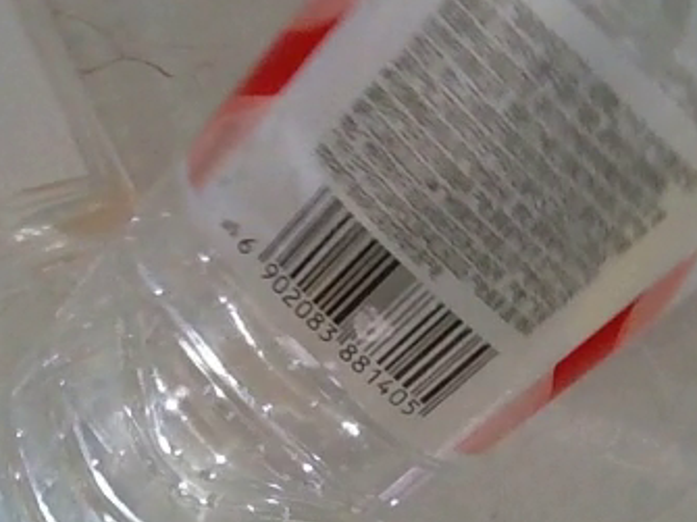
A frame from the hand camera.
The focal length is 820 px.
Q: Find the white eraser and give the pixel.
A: white eraser not found
